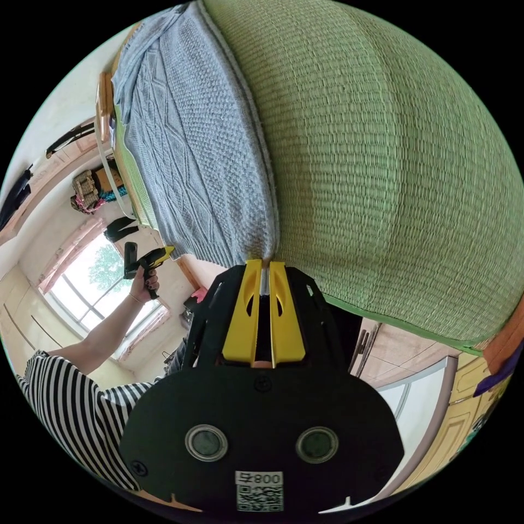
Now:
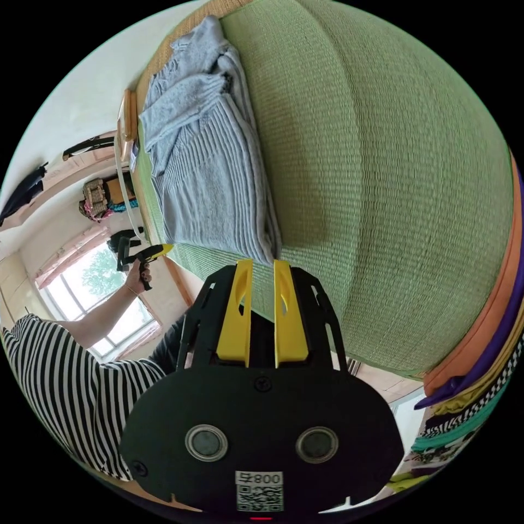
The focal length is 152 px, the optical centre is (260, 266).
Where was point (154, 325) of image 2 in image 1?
[161, 310]
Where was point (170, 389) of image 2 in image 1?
on the gripper
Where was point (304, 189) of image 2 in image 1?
moved
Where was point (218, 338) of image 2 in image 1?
on the gripper
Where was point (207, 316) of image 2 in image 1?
on the gripper
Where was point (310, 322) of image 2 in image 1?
on the gripper
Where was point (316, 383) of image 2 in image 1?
on the gripper
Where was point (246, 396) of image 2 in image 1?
on the gripper
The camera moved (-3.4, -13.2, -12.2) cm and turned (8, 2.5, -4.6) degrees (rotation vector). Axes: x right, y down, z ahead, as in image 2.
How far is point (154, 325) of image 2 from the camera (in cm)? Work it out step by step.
In image 1: (161, 310)
Lens distortion: too large to triangulate
Estimated depth ≈ 295.0 cm
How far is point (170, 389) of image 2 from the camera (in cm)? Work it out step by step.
In image 1: it moves with the camera, so can't triangulate
Estimated depth ≈ 3.9 cm
